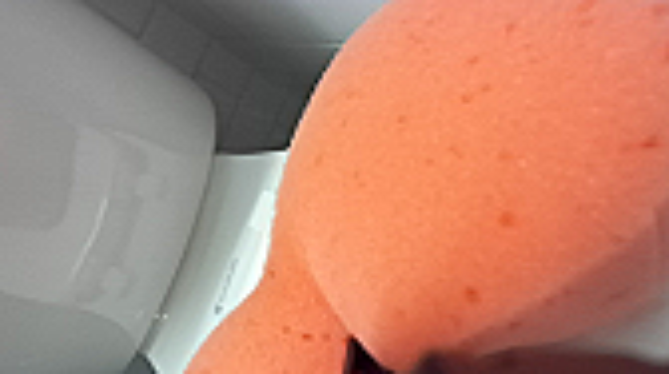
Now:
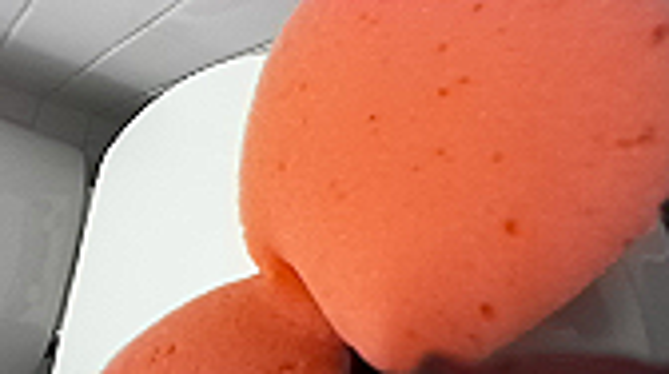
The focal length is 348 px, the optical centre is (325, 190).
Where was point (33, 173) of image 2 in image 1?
[186, 149]
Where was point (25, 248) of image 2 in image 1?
[161, 254]
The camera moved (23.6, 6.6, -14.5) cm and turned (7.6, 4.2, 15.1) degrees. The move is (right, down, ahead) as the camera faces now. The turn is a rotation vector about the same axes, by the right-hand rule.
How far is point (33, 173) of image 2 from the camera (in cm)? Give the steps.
Match in image 1: (186, 149)
Lens distortion: small
Corrected for the turn = (186, 149) rotated by (-7.6, -4.2, -15.1) degrees = (156, 236)
Parallax in x = 156 - 33 = 123 px
Pixels from centre = 156 - 325 = -169 px
Depth = (focal length · move right - pixels from centre · move ahead) / parallax = (348 · 23.6 - (-169) · (-14.5)) / 123 = (8212.8 - 2450.5) / 123 = 5762.3 / 123 = 46.8 cm
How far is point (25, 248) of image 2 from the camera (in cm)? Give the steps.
Match in image 1: (161, 254)
Lens distortion: small
Corrected for the turn = (161, 254) rotated by (-7.6, -4.2, -15.1) degrees = (152, 354)
Parallax in x = 152 - 25 = 127 px
Pixels from centre = 152 - 325 = -173 px
Depth = (focal length · move right - pixels from centre · move ahead) / parallax = (348 · 23.6 - (-173) · (-14.5)) / 127 = (8212.8 - 2508.5) / 127 = 5704.3 / 127 = 44.9 cm
